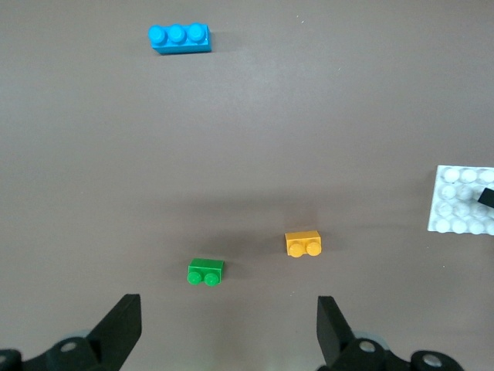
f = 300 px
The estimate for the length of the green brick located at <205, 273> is 6.6 cm.
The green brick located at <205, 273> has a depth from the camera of 55.8 cm.
